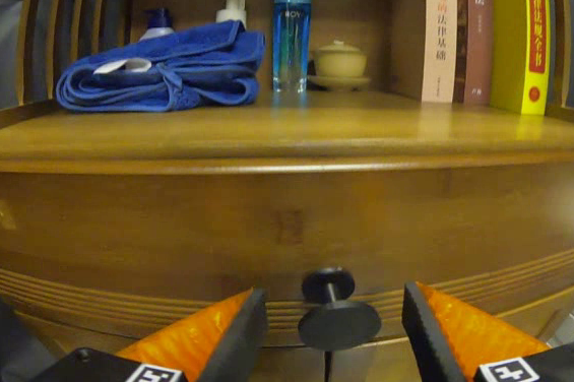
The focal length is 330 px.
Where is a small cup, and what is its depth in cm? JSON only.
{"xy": [339, 58], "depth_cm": 44.1}
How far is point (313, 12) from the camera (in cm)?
47.9
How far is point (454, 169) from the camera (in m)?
0.148
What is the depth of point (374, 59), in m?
0.526
